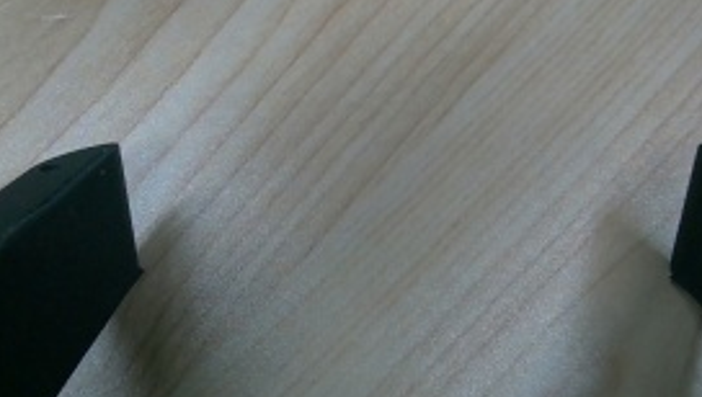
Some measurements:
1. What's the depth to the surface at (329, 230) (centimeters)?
9.9
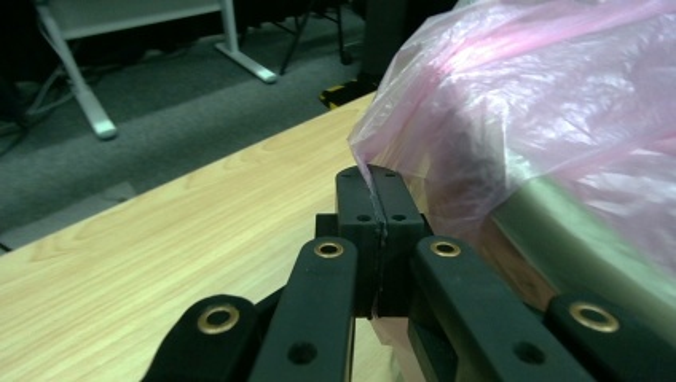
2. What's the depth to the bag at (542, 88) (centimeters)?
10.6
